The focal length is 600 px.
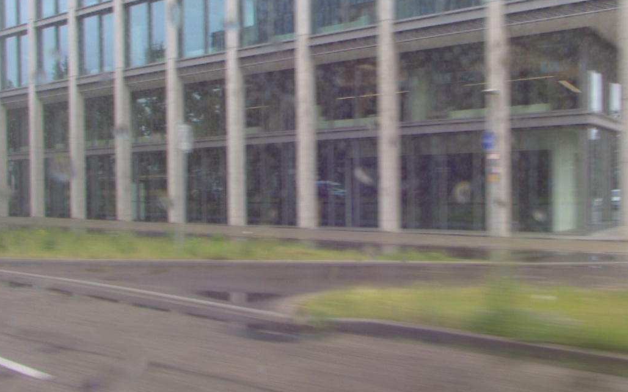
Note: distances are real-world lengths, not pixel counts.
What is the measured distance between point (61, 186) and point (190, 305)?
34.6 metres

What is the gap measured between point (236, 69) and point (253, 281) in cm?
1670

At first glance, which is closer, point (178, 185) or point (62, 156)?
point (178, 185)

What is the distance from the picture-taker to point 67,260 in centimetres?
1400

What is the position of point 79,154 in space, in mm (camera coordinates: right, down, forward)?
(-12420, -2144, 32550)

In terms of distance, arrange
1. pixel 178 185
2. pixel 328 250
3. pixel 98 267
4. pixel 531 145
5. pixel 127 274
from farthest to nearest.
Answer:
pixel 178 185
pixel 531 145
pixel 328 250
pixel 98 267
pixel 127 274

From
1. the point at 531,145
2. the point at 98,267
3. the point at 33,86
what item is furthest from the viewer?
the point at 33,86

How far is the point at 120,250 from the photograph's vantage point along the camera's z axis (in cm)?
1459

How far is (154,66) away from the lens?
29084mm

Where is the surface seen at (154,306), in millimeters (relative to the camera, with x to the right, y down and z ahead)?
(-2269, 1509, 8689)

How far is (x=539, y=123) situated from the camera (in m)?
20.5

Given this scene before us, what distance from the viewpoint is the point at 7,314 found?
808cm

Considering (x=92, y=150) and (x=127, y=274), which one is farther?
(x=92, y=150)

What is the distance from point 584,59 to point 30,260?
17627 millimetres

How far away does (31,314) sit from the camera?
8007 millimetres

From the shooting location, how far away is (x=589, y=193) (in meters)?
19.9

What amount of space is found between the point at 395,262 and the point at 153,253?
18.7 ft

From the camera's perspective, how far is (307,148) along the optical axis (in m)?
24.0

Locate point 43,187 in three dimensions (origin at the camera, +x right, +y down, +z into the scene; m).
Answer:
(-15.32, -0.44, 34.96)

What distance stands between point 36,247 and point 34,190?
21170 millimetres

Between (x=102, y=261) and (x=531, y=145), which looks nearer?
(x=102, y=261)

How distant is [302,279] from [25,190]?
3662cm

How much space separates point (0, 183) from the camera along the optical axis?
36.8m
